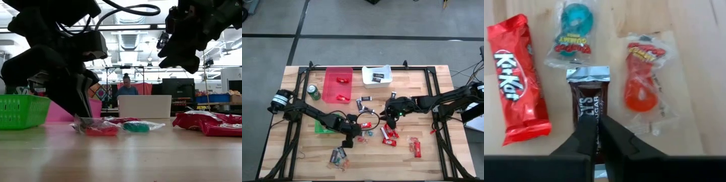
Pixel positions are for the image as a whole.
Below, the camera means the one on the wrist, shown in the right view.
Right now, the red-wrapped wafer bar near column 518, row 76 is 6.2 cm from the gripper tips.
